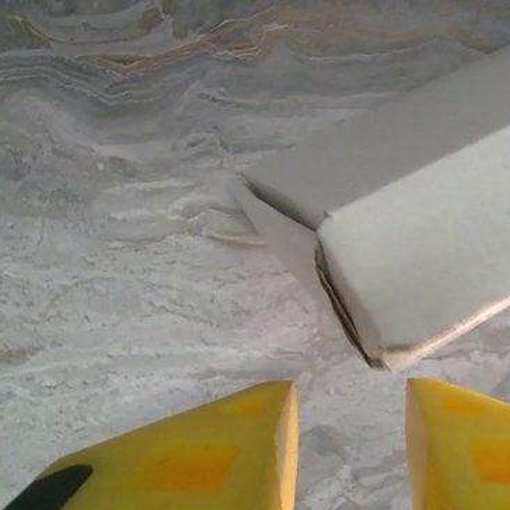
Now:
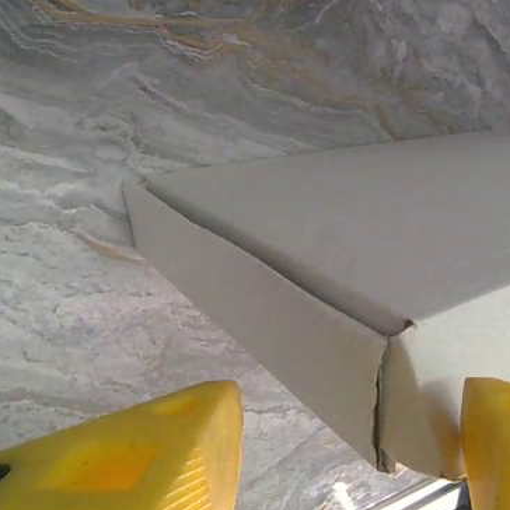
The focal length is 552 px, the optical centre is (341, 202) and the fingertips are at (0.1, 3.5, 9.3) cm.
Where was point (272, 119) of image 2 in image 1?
[341, 82]
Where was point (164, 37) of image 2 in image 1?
[213, 50]
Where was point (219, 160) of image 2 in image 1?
[304, 136]
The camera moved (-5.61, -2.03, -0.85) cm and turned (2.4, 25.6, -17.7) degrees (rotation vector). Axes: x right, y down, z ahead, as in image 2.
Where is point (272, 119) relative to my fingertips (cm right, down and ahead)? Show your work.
In image 1: (341, 82)
Lens distortion: small
With the camera's turn undone = (341, 82) rotated by (-2.4, -25.6, 17.7) degrees = (121, 62)
Shift in x = 121 - 272 = -151 px
Pixels from centre = 121 - 341 = -220 px
Depth = (focal length * move right - pixels from centre * move ahead) / shift = (552 * (-5.61) - (-220) * (-0.85)) / (-151) = (-3096.72 - 187) / (-151) = -3283.72 / (-151) = 21.7 cm
Right of the camera = (x - centre x) * depth / focal length = (272 - 341) * 21.7 / 552 = -2.7 cm
Down from the camera = (y - centre y) * depth / focal length = (119 - 202) * 21.7 / 552 = -3.3 cm
Offset = (right, down, depth) - fingertips = (-2.7, -3.3, 21.7) - (0.1, 3.5, 9.3) = (-2.8, -6.8, 12.4) cm
Would the fingertips close on that exact spot? no
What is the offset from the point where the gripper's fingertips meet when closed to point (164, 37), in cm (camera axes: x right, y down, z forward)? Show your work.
In image 1: (213, 50)
Lens distortion: small
With the camera's turn undone = (213, 50) rotated by (-2.4, -25.6, 17.7) degrees = (-24, -36)
Shift in x = -24 - 164 = -188 px
Pixels from centre = -24 - 341 = -365 px
Depth = (focal length * move right - pixels from centre * move ahead) / shift = (552 * (-5.61) - (-365) * (-0.85)) / (-188) = (-3096.72 - 310.25) / (-188) = -3406.97 / (-188) = 18.1 cm
Right of the camera = (x - centre x) * depth / focal length = (164 - 341) * 18.1 / 552 = -5.8 cm
Down from the camera = (y - centre y) * depth / focal length = (37 - 202) * 18.1 / 552 = -5.4 cm
Offset = (right, down, depth) - fingertips = (-5.8, -5.4, 18.1) - (0.1, 3.5, 9.3) = (-5.9, -8.9, 8.8) cm
Would the fingertips close on that exact spot? no
